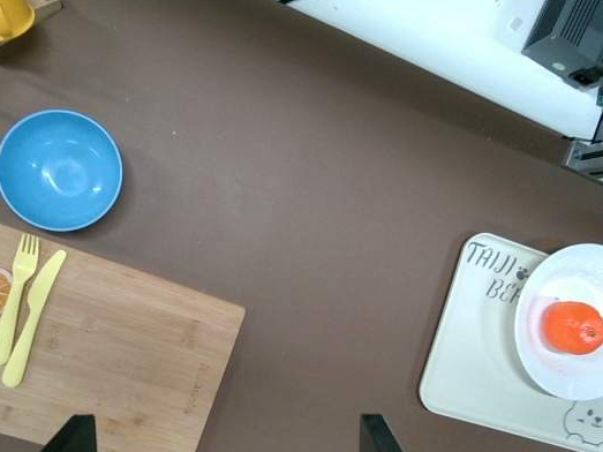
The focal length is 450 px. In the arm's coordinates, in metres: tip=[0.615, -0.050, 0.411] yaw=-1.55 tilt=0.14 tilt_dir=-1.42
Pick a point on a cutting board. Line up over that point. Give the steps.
Cutting board: at (132, 345)
Spot straight below the gripper: (204, 281)
Error right in the image ≈ -0.093 m
Error up in the image ≈ -0.075 m
Image right, in the arm's axes = (cos(yaw), sin(yaw)) = (cos(-1.55), sin(-1.55)) = (0.021, -1.000)
Image up, in the arm's axes = (-sin(yaw), cos(yaw)) = (1.000, 0.021)
Move = error right · image right + error up · image up = -0.093 · (0.021, -1.000) + (-0.075) · (1.000, 0.021) = (-0.077, 0.091) m
New position = tip + move = (0.615, -0.050) + (-0.077, 0.091) = (0.538, 0.041) m
Length of the move = √((-0.077)² + 0.091²) = 0.119 m
Lined up before the move (within 0.02 m)? 0.119 ≥ 0.02, so no
